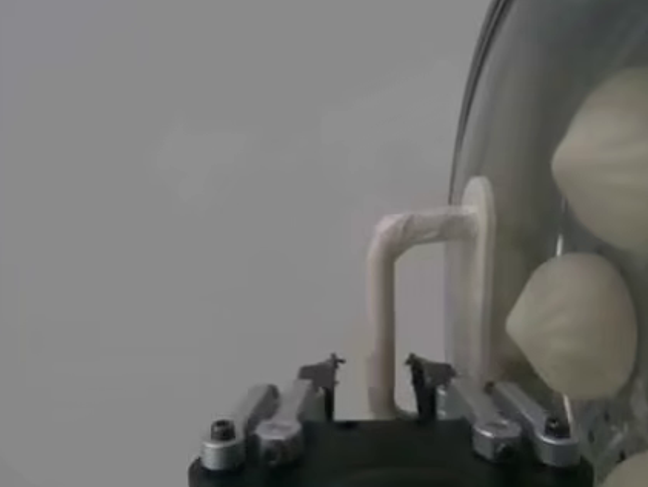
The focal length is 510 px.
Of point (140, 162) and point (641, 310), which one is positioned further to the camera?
point (140, 162)

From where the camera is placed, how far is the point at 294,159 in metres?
0.54

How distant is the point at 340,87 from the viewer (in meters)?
0.56

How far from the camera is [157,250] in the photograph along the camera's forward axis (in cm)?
52.4

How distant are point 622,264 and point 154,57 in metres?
0.50

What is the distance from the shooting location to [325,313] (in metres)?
0.52

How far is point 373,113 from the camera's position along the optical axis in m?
0.55

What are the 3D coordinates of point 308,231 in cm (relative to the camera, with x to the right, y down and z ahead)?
(-1.6, -1.2, 53.3)

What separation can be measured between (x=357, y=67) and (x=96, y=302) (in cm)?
36.8

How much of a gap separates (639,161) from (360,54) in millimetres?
410

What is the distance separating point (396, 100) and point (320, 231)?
16.5 centimetres

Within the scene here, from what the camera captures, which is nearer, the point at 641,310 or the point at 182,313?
the point at 641,310

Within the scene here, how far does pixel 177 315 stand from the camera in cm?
51.6

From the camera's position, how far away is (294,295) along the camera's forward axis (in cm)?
52.3

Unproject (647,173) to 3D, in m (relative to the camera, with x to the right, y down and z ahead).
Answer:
(0.130, -0.028, 0.198)

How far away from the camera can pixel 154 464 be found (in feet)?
1.64

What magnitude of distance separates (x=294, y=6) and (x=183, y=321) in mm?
358

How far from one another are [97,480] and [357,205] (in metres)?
0.38

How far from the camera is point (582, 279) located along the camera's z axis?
0.25 m

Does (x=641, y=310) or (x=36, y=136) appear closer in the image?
(x=641, y=310)

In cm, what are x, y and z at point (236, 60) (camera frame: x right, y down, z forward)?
(-9.4, -19.6, 55.8)
